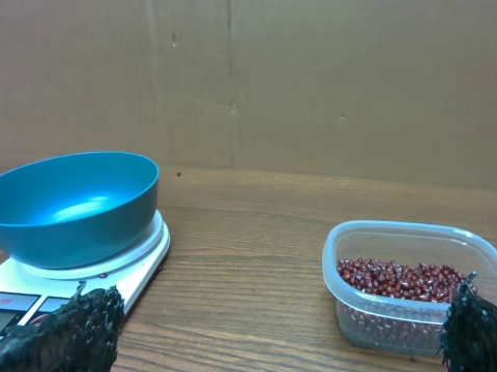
1. Determine if the end effector, advanced 4 inches along its pointing direction, would still be short of the scale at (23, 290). Reply YES or NO.
YES
2. Tell me how far the end effector's fingertips are from the blue bowl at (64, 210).
15.8 inches
3. How far should the hand move laterally to line up with the scale?
left by 9.8 inches
